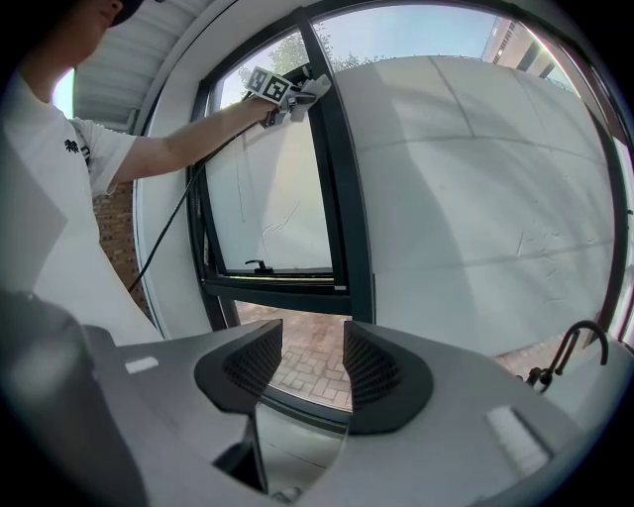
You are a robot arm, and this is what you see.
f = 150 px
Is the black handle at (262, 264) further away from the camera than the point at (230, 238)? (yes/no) no
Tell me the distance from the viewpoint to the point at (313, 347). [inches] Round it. approx. 46 in
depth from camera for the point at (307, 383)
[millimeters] approx. 867 mm
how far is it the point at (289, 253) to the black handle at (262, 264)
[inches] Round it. approx. 6 in
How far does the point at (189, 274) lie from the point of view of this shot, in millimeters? approx. 708 mm
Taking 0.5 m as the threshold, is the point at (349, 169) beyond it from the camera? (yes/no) no
